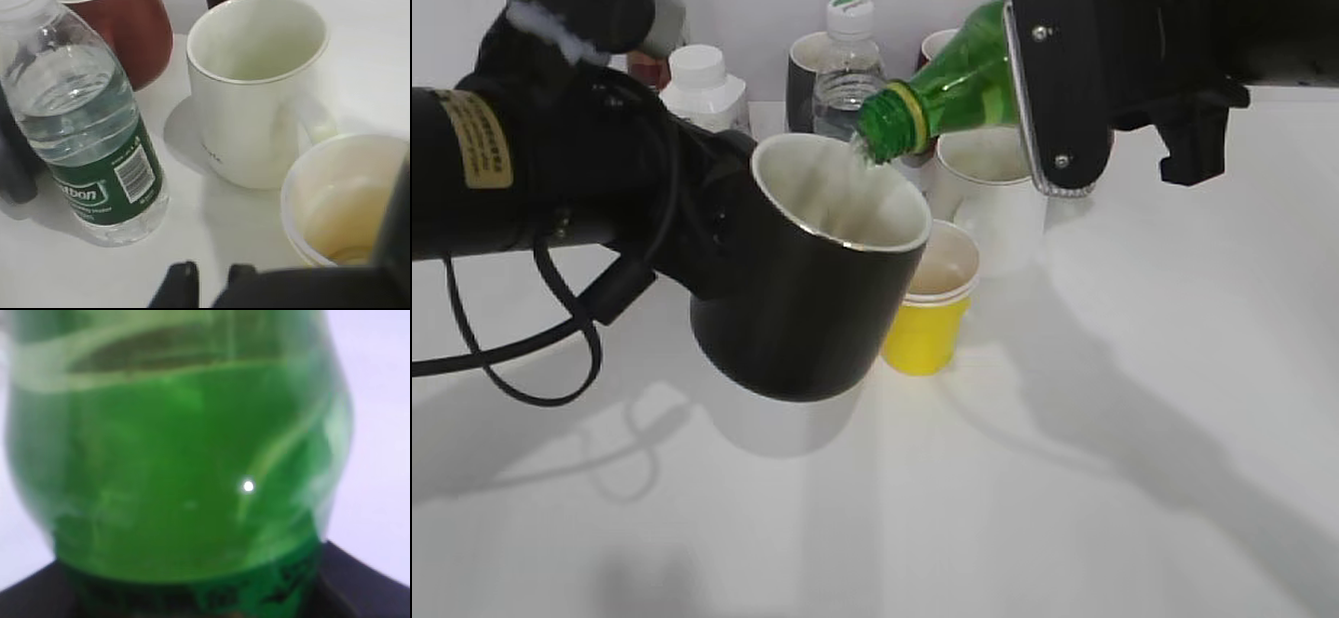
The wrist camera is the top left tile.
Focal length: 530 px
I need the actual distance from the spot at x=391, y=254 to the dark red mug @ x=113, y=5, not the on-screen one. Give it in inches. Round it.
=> roughly 12 inches
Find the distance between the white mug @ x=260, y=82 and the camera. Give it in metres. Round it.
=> roughly 0.27 metres
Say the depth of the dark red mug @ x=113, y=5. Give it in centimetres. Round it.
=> roughly 36 centimetres
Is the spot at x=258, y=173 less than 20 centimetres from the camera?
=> nope
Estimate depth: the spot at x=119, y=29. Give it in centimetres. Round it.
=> roughly 37 centimetres
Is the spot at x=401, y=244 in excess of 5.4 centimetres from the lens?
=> yep
